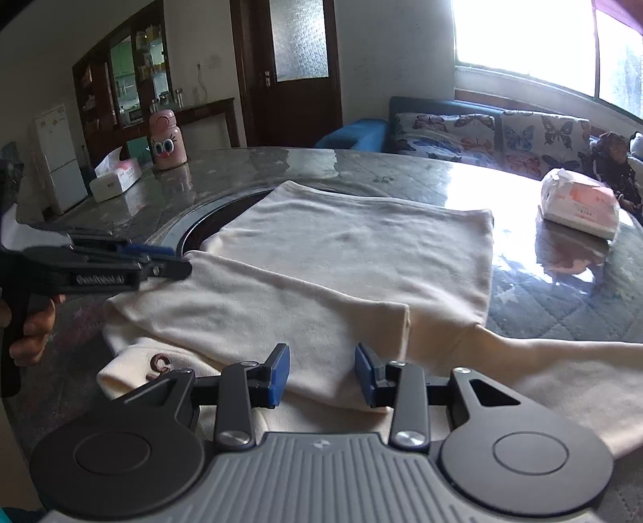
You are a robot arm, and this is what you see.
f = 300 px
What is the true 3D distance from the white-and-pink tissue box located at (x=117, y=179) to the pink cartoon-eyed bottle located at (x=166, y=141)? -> 16.2 cm
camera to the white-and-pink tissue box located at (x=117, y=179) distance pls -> 51.8 cm
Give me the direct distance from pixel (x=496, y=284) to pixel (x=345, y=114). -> 201.6 cm
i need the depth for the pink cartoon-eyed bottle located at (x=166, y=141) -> 60.4 cm
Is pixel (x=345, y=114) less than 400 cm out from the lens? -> Yes
